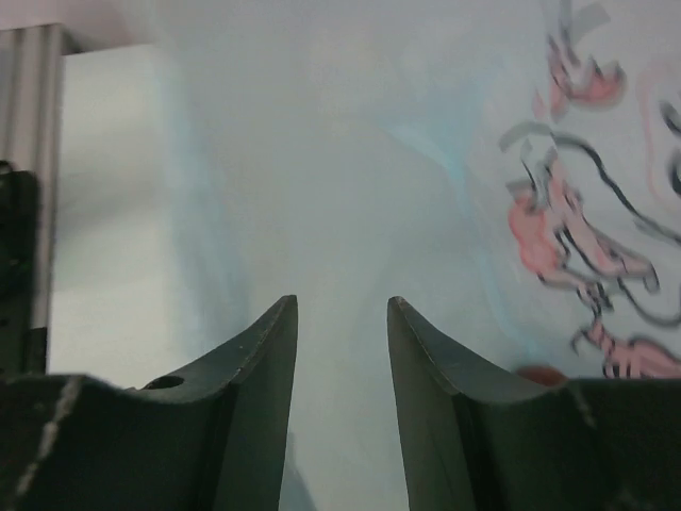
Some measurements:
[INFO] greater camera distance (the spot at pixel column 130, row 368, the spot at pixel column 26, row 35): the spot at pixel column 26, row 35
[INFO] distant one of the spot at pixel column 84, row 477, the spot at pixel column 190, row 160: the spot at pixel column 190, row 160
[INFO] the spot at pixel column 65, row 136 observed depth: 418 mm
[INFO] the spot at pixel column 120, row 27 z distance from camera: 476 mm
